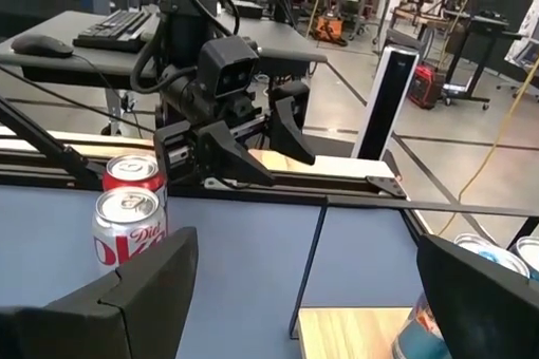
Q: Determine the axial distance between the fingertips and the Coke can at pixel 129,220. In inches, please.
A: 7.0in
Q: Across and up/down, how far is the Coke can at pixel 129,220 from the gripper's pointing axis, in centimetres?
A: 14.4cm to the left, 7.4cm down
